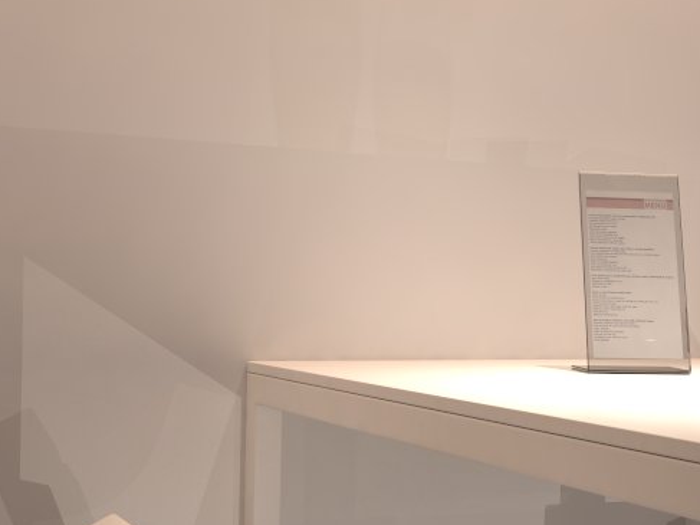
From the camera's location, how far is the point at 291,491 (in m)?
2.23

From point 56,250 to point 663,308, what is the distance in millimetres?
982

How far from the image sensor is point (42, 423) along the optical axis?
6.76 ft

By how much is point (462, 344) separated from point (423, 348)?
0.27ft

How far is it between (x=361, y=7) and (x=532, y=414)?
114 centimetres

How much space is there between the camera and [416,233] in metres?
2.33

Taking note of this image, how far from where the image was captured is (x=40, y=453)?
81.1 inches

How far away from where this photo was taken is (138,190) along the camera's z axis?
213cm

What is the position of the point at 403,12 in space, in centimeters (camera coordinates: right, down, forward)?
(10, -45, 232)

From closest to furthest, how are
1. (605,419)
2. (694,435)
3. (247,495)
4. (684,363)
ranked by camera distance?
(694,435)
(605,419)
(684,363)
(247,495)

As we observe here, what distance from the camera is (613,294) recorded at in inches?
80.9

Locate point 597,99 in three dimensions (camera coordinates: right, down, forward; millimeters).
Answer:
(486, -319, 2488)

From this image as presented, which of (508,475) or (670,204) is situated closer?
(670,204)

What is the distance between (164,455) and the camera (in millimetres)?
2138

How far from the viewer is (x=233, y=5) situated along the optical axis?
220 cm

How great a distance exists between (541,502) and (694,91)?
35.3 inches

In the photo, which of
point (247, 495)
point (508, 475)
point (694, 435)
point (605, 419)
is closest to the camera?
point (694, 435)

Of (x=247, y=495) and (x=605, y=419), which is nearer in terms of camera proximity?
(x=605, y=419)

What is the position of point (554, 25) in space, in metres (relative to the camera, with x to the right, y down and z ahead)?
(0.39, -0.46, 2.45)

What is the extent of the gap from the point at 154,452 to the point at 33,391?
220mm

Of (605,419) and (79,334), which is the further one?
(79,334)

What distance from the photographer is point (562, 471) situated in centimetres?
128

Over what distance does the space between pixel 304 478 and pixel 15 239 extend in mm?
633
